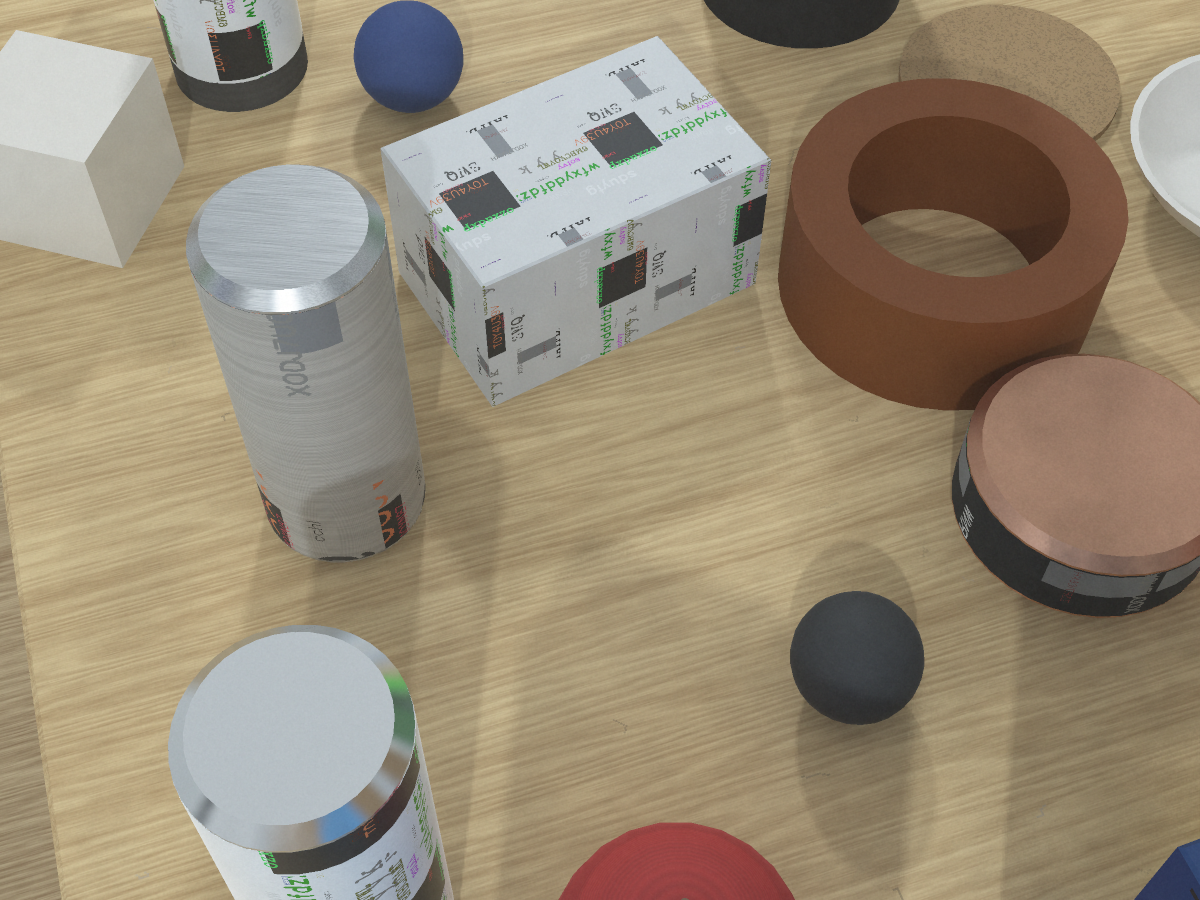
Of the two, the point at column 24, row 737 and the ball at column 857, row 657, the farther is the point at column 24, row 737.
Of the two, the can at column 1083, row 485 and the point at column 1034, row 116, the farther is the point at column 1034, row 116.
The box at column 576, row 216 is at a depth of 51.9 centimetres.
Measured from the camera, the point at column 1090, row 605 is 49.9 centimetres away.
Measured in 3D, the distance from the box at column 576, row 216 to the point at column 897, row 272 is 10.8 centimetres.
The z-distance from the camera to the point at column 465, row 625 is 50.7 centimetres.
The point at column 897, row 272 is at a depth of 52.8 centimetres.
